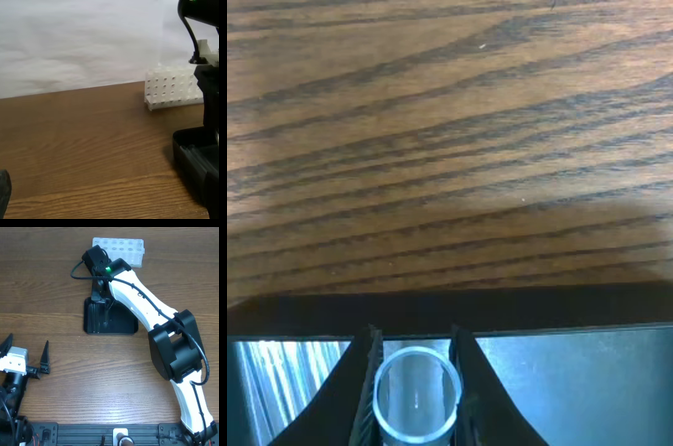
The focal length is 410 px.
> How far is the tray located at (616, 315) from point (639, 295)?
Roughly 25mm.
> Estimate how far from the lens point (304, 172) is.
Estimated at 135mm.
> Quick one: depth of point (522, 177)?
About 137mm from the camera.
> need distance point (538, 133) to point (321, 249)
They're about 84mm apart.
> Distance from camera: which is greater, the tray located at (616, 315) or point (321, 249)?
The farther one is point (321, 249).
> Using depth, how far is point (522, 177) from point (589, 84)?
Close to 36mm.
